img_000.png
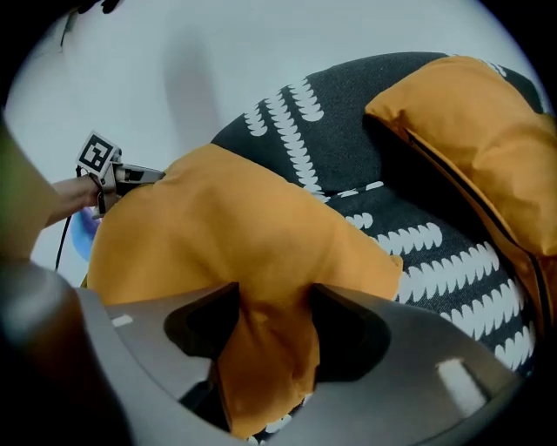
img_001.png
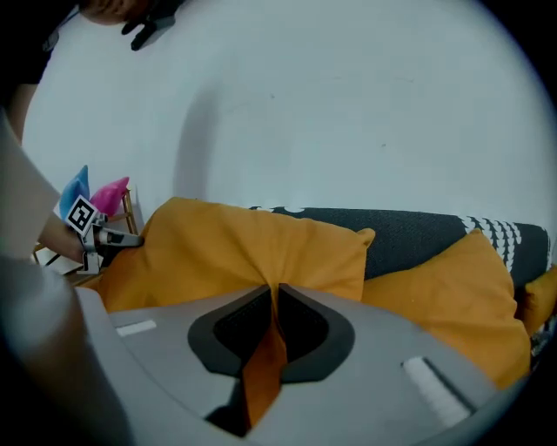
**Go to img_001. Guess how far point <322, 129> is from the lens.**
roughly 23.5cm

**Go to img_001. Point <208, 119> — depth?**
roughly 33.6cm

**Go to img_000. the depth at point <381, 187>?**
roughly 26.5cm

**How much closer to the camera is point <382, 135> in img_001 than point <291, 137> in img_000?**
8.7cm

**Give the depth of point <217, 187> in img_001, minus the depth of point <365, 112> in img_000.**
18.6cm

